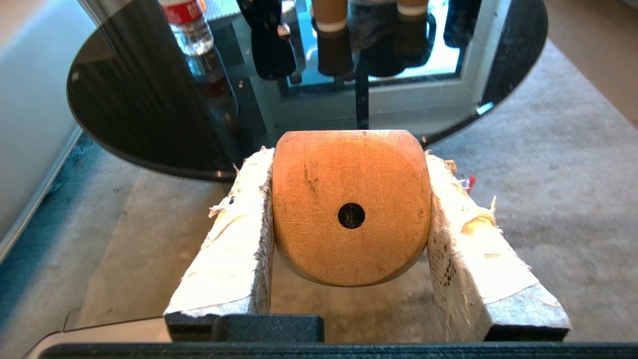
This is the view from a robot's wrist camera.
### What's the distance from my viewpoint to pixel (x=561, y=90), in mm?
1060 millimetres.

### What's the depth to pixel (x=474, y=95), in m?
0.457 metres.

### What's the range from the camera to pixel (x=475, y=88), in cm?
46.6 centimetres.

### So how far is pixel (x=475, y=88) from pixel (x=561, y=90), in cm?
85.6 centimetres.

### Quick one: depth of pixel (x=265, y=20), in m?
0.616 metres.

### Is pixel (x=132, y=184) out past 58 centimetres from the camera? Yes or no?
Yes.

